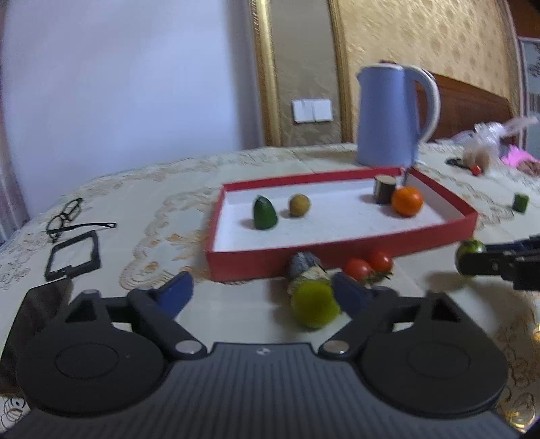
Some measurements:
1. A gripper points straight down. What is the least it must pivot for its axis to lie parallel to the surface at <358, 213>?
About 88°.
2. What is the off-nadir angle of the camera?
About 63°.
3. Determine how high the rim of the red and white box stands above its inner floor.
About 1.3 inches.
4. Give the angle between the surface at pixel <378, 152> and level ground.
About 87°.
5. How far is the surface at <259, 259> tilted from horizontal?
About 88°.
